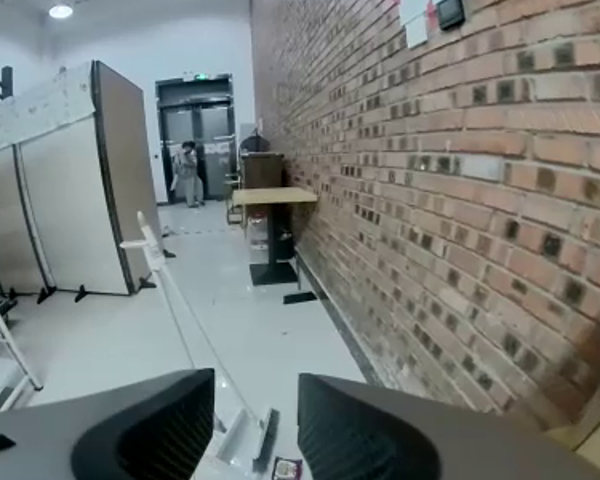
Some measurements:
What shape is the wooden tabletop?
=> The tabletop looks rectangular.
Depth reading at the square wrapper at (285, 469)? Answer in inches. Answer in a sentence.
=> Relative to the camera, the square wrapper at (285, 469) sits at a depth of 24.4 in.
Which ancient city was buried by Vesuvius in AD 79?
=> Pompeii.
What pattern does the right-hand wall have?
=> It has rows of reddish bricks with scattered dark patches.
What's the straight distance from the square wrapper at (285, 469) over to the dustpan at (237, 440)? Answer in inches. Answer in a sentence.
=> The square wrapper at (285, 469) and the dustpan at (237, 440) sit about 8.2 in from each other.
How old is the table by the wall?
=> I can't tell the table's age from the photo.
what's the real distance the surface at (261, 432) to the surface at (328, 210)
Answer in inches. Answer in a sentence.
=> In the real scene, the surface at (261, 432) and the surface at (328, 210) are separated by 48.6 in, point to point.
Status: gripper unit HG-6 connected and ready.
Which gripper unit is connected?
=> Gripper unit HG-6.
